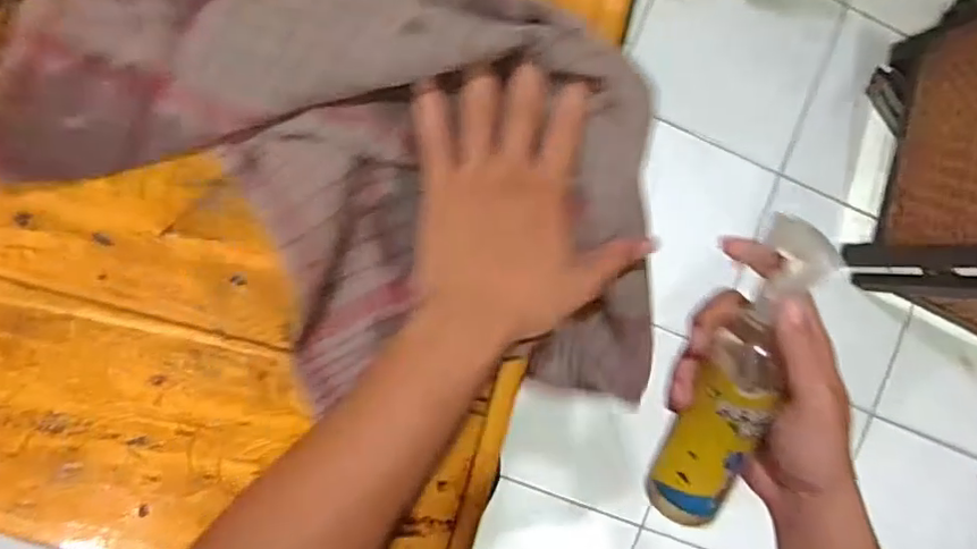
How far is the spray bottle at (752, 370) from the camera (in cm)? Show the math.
Edges: (817, 229), (671, 522)
Real size: about 18.6 cm
Size in pixels = sqrt((817 - 671)^2 + (522 - 229)^2) = 327 px
Focal length: about 640 px
Depth = focal length * real size / size in pixels = 640 * 18.6 / 327 = 36.4 cm
